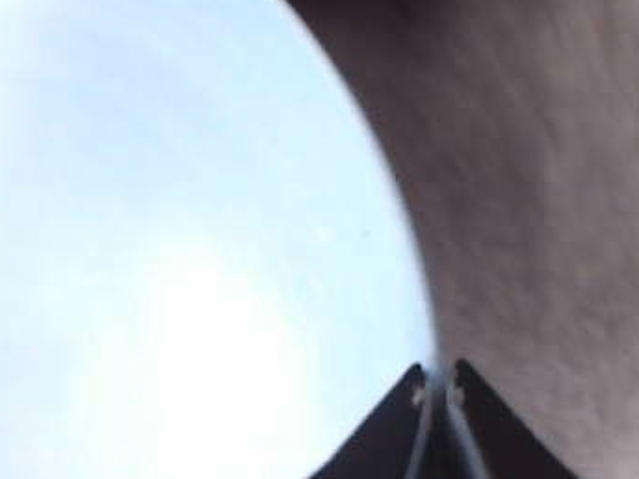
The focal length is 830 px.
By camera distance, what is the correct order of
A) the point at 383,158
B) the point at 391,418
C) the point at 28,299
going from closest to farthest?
1. the point at 391,418
2. the point at 28,299
3. the point at 383,158

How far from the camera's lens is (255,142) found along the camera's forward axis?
0.168 meters

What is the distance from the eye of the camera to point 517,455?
0.318 ft

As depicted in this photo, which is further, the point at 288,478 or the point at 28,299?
the point at 28,299

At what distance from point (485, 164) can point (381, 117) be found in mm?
35

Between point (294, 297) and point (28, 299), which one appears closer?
point (294, 297)

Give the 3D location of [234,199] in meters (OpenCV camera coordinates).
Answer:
(-0.017, -0.008, 0.171)

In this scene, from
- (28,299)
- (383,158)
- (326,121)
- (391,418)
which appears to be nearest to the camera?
(391,418)

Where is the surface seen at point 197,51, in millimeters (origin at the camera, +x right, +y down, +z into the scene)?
(-24, -37, 169)

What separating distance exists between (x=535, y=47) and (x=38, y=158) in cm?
11.8

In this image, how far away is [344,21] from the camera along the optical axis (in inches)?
9.41

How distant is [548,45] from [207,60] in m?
0.086

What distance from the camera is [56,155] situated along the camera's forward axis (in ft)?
0.602

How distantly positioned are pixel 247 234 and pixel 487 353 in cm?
7.4

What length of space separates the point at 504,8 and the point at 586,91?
32mm

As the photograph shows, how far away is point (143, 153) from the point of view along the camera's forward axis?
17.7 centimetres

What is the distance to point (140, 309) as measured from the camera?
0.180 meters

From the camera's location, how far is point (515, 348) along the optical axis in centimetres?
20.3

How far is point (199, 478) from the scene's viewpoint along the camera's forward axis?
174 mm

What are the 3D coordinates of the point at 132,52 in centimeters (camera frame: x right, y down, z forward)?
(-3.7, -3.7, 17.4)

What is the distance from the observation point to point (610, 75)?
0.193 m

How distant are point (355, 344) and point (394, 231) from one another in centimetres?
2.3

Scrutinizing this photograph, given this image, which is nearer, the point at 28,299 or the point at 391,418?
the point at 391,418
